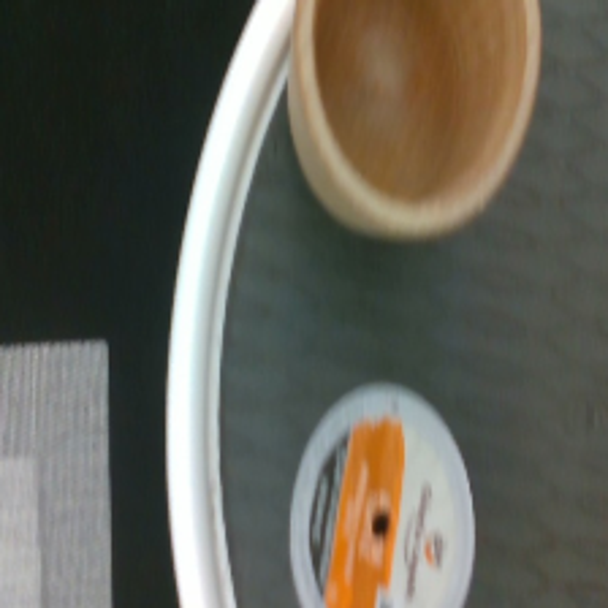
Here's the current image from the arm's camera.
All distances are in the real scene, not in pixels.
The distance of point (446, 25) from point (17, 525) is about 322 millimeters.
The estimated distance from point (93, 511) to point (204, 470) is 205 millimeters.
Of point (93, 511) and point (565, 310), the one in front from the camera's view is point (565, 310).
From the viewpoint of this photo, point (479, 139) is 187 millimeters away.
The difference in camera distance, point (17, 525) minus point (446, 25), is 192 millimeters.
In camera coordinates, point (470, 55) has a depth of 200 millimeters.
Looking through the camera, point (204, 470) is about 222 millimeters away.
